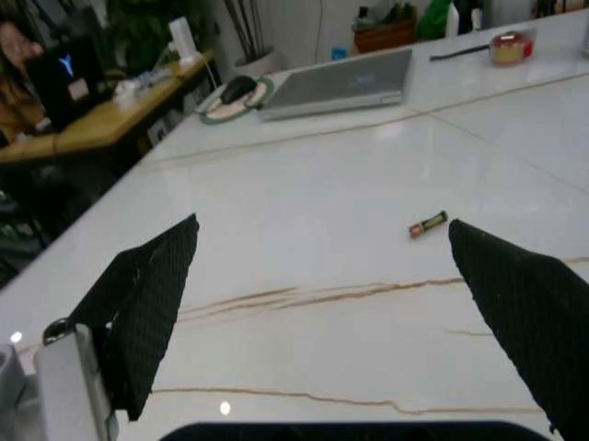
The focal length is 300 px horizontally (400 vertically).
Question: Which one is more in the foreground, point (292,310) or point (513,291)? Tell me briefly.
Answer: I'd say point (513,291).

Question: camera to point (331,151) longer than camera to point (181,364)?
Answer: Yes.

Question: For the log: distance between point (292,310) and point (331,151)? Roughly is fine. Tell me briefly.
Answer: It comes to 26 cm.

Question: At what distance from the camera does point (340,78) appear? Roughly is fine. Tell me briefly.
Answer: Its depth is about 65 cm.

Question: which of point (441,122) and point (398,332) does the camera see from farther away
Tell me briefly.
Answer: I think point (441,122).

